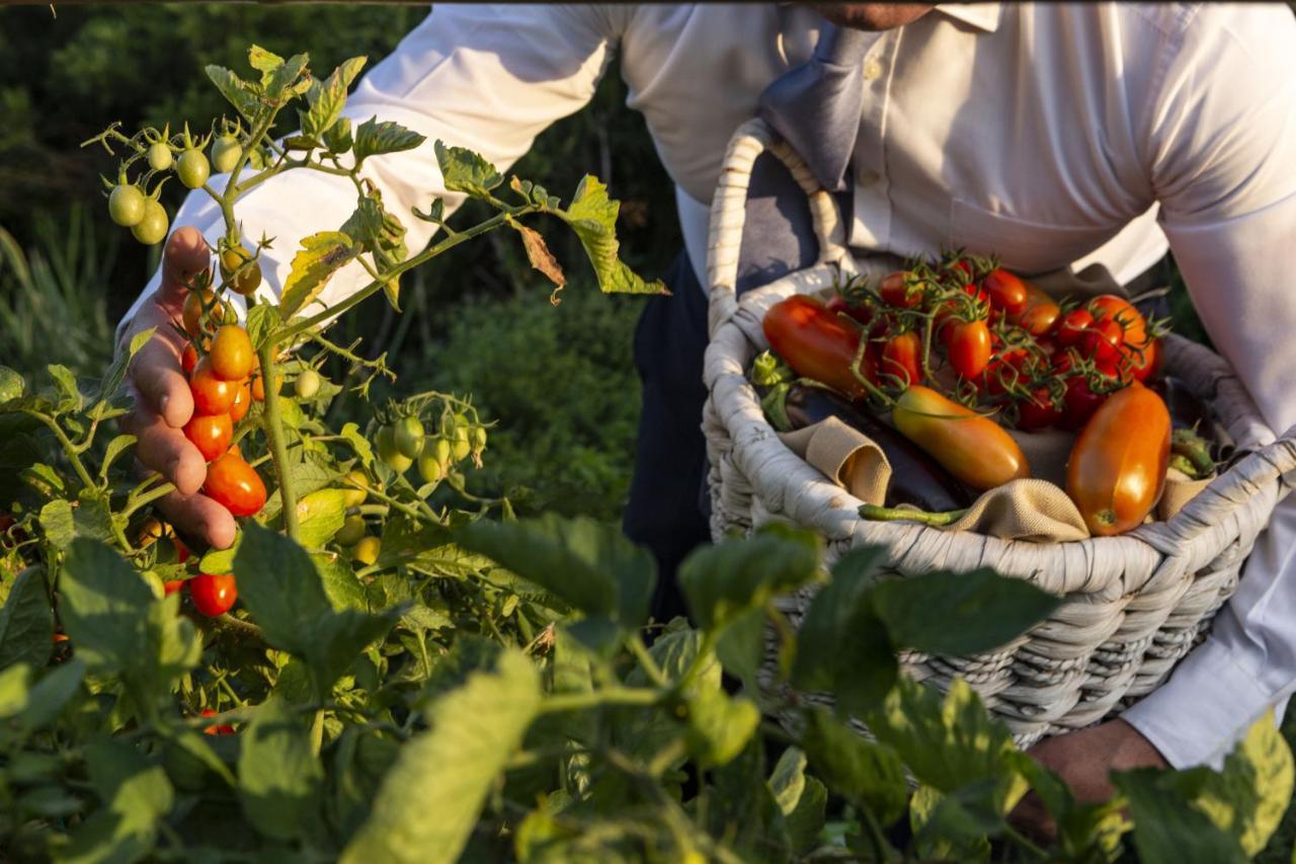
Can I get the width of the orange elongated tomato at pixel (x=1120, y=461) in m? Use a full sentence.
The physical width of the orange elongated tomato at pixel (x=1120, y=461) comes out to 0.06 m.
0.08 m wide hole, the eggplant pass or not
Yes.
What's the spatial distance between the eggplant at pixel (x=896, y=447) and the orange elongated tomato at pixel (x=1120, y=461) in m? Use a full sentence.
The orange elongated tomato at pixel (x=1120, y=461) lies at a distance from the eggplant at pixel (x=896, y=447) of about 0.15 m.
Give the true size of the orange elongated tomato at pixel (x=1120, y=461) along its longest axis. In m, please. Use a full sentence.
The span of the orange elongated tomato at pixel (x=1120, y=461) along its longest direction is 0.10 m.
